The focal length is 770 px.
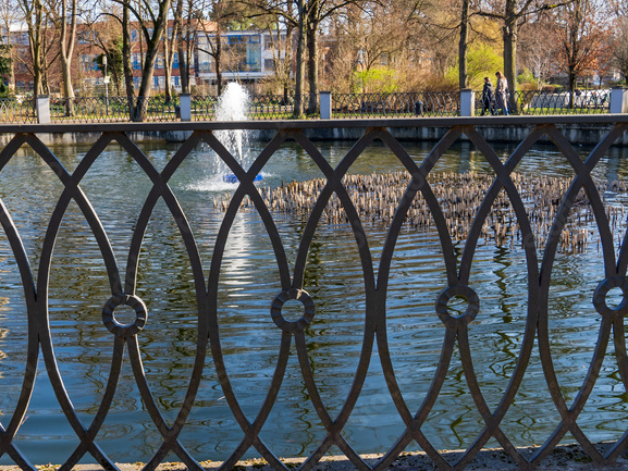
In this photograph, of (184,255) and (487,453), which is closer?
(487,453)

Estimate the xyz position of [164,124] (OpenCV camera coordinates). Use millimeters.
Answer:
(-414, -307, 2107)

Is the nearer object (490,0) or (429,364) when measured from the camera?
(429,364)

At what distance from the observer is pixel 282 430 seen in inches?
168

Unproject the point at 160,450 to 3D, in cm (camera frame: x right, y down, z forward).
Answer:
(-46, 65, 229)

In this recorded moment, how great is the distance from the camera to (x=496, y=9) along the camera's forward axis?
36.9m

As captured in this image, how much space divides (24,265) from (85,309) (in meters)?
4.42

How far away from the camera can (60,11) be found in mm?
38964

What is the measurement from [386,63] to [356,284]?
138 feet

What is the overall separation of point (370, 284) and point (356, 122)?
0.50 metres

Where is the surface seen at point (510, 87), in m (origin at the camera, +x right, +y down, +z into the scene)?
(6.57, -4.96, 26.35)

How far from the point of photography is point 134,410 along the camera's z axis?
4.46 metres

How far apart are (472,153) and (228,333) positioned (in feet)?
56.2

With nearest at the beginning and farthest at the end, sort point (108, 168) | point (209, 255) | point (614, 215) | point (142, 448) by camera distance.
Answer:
1. point (142, 448)
2. point (209, 255)
3. point (614, 215)
4. point (108, 168)

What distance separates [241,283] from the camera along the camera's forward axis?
24.3ft

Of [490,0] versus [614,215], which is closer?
[614,215]

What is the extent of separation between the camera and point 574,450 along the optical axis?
8.54 ft

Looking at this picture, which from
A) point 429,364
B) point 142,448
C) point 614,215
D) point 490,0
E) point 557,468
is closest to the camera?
point 557,468

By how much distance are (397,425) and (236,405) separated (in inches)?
84.7

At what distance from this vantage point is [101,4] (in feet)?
107

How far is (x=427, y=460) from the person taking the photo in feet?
8.26

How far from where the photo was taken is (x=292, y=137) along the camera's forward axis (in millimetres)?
2601

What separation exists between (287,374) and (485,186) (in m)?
9.48
